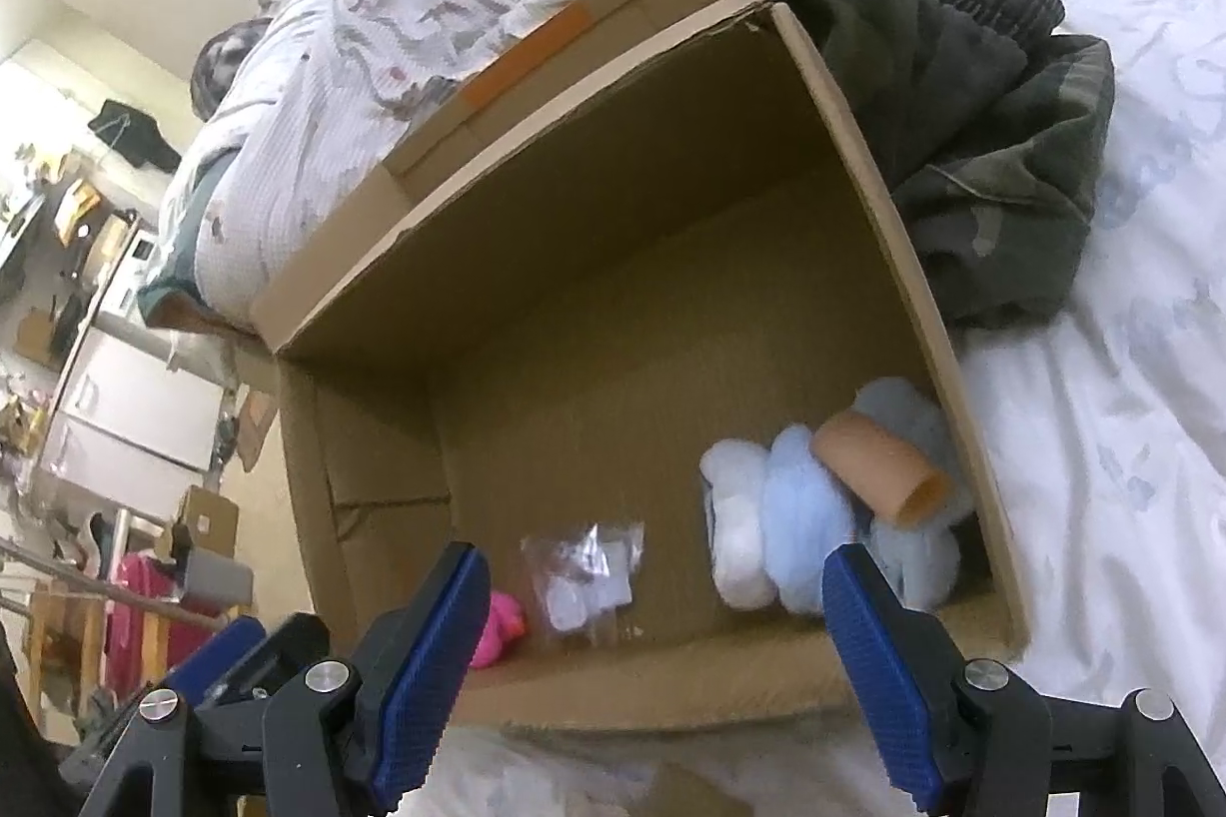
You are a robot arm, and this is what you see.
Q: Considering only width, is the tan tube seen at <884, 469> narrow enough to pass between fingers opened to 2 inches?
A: yep
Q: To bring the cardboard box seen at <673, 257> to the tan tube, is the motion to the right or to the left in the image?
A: right
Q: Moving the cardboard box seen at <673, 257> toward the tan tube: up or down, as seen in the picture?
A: down
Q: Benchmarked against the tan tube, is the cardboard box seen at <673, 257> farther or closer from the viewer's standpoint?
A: farther
